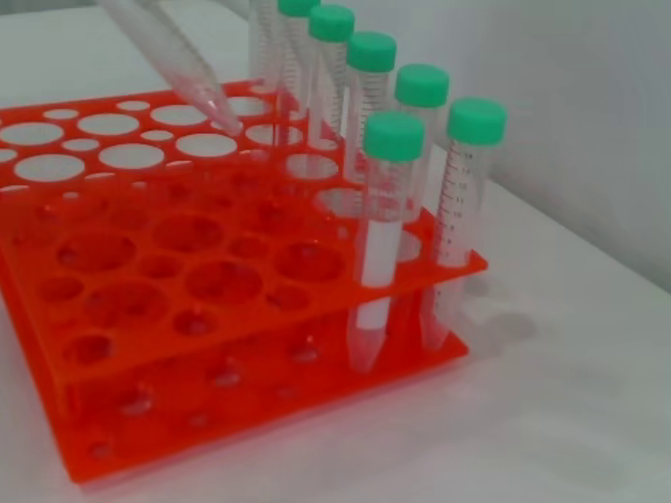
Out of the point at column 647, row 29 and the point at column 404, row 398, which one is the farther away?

point at column 647, row 29

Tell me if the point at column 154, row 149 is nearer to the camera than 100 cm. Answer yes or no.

yes

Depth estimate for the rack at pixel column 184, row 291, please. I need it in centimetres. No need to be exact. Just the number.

31

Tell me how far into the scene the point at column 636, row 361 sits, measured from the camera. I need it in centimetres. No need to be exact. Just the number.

39

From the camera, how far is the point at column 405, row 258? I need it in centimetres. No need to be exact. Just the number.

33

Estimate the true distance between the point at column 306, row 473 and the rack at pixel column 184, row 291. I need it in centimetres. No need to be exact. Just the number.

8

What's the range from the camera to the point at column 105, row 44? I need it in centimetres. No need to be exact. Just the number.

65

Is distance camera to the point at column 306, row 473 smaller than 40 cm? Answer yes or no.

yes

